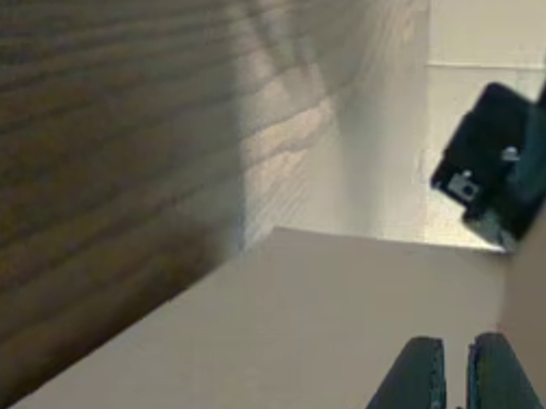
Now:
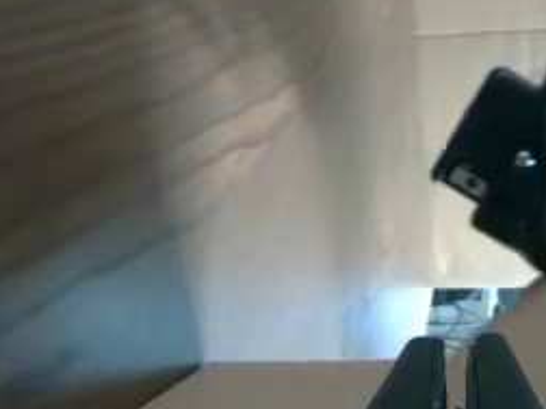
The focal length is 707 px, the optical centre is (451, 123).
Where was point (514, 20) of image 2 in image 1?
[522, 59]
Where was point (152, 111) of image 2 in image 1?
[224, 104]
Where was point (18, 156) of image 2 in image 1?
[125, 130]
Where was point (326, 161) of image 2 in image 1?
[347, 174]
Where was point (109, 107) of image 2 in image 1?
[193, 95]
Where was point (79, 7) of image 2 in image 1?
out of view
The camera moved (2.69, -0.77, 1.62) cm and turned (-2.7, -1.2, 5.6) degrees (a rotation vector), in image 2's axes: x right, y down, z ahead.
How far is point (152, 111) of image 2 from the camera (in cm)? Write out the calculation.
In image 1: (224, 104)
Lens distortion: small
Corrected for the turn = (224, 104) rotated by (2.7, 1.2, -5.6) degrees = (237, 92)
Parallax in x = 237 - 152 = 85 px
Pixels from centre = 237 - 451 = -214 px
Depth = (focal length * move right - pixels from centre * move ahead) / parallax = (707 * 2.69 - (-214) * 1.62) / 85 = (1901.83 - (-346.68)) / 85 = 2248.51 / 85 = 26.5 cm
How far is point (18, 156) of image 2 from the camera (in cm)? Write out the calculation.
In image 1: (125, 130)
Lens distortion: small
Corrected for the turn = (125, 130) rotated by (2.7, 1.2, -5.6) degrees = (143, 128)
Parallax in x = 143 - 18 = 125 px
Pixels from centre = 143 - 451 = -308 px
Depth = (focal length * move right - pixels from centre * move ahead) / parallax = (707 * 2.69 - (-308) * 1.62) / 125 = (1901.83 - (-498.96)) / 125 = 2400.79 / 125 = 19.2 cm
